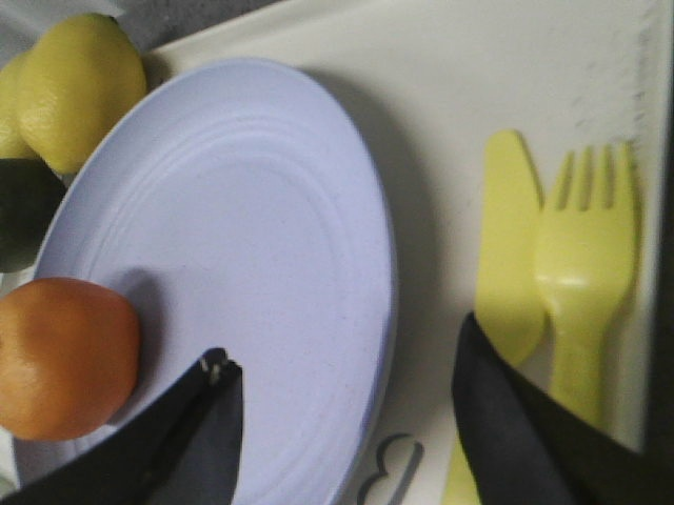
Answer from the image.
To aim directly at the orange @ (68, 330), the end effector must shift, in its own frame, down.
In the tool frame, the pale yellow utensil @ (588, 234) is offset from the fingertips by 67 mm right, 22 mm up and 39 mm forward.
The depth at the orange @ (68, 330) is 212 mm.
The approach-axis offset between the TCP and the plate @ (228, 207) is 139 mm.
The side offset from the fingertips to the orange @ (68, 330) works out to 111 mm left.
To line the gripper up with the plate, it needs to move 55 mm left.
